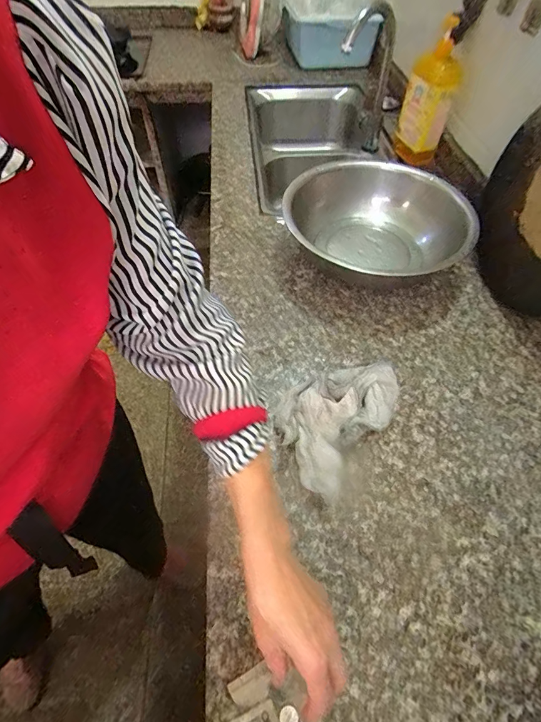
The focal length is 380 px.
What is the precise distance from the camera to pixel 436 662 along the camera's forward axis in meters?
0.41

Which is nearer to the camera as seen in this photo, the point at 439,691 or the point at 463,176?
the point at 439,691

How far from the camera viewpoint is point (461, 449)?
0.54m

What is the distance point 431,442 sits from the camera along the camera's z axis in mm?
543

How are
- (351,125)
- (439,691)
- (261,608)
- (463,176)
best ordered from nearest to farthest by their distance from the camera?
(261,608), (439,691), (463,176), (351,125)

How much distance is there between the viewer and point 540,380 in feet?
2.01

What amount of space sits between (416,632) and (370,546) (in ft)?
0.30

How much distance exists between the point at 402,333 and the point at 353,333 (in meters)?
0.09

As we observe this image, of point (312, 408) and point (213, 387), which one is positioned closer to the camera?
point (213, 387)

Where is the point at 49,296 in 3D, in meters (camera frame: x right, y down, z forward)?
(-0.130, -0.038, 0.219)

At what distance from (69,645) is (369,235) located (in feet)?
4.21

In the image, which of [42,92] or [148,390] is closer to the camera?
[42,92]

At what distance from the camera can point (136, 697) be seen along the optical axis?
96.5 cm

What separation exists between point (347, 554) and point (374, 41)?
1.53 meters

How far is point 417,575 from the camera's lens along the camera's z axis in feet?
1.47

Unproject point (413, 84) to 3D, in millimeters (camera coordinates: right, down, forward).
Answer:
(358, -691, 919)

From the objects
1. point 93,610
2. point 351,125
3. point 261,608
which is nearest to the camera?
point 261,608

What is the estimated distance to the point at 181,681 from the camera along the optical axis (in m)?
0.99

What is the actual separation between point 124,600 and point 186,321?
3.642 feet

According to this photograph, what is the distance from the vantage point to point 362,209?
2.661ft

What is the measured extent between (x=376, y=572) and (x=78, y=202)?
476 mm

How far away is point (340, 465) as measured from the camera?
0.51 meters

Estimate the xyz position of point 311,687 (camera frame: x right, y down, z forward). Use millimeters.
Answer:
(35, 276, 328)
